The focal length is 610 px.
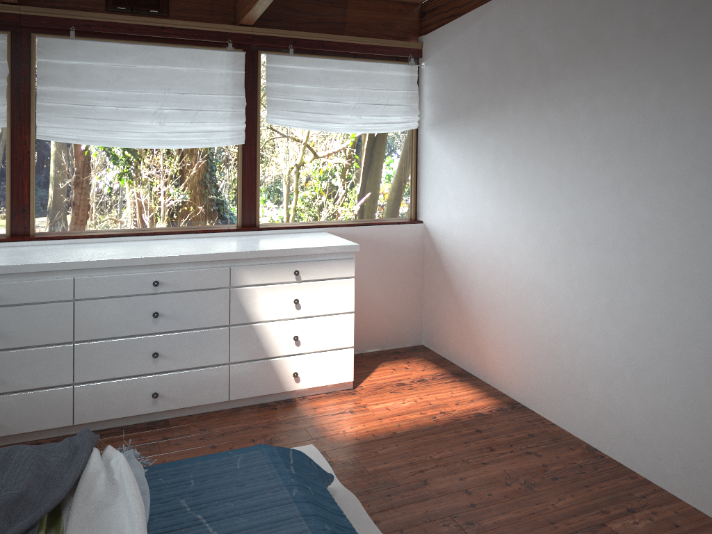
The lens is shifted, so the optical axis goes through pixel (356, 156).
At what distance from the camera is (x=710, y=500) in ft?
7.97

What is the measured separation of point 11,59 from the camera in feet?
11.5

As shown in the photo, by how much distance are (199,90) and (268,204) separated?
2.95 feet

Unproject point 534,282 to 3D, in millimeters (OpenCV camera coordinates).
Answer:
(998, 703, 3394)

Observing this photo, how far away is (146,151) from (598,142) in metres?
2.65

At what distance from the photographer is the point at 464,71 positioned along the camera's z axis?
159 inches

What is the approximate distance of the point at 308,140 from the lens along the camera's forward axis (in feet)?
14.0

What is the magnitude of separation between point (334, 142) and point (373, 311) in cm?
125

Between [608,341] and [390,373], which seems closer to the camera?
[608,341]

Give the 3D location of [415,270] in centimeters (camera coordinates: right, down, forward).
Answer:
(44, 84, 448)

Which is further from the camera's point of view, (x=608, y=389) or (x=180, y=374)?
(x=180, y=374)

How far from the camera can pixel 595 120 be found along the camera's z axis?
2991 mm

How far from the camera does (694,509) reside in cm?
248

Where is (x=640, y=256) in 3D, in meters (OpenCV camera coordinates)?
(1.29, 0.45, 2.74)

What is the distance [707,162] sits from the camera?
2449 millimetres

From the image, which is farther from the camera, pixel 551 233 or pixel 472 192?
pixel 472 192

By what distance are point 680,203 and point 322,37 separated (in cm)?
252

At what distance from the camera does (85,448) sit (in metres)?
2.07

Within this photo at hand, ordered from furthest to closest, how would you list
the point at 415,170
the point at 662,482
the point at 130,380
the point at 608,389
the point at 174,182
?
the point at 415,170, the point at 174,182, the point at 130,380, the point at 608,389, the point at 662,482

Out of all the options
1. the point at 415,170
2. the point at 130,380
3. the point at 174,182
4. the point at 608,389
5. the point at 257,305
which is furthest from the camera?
the point at 415,170

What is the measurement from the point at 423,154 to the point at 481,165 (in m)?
0.73

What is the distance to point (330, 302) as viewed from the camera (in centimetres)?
358

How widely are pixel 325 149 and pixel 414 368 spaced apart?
5.27 feet
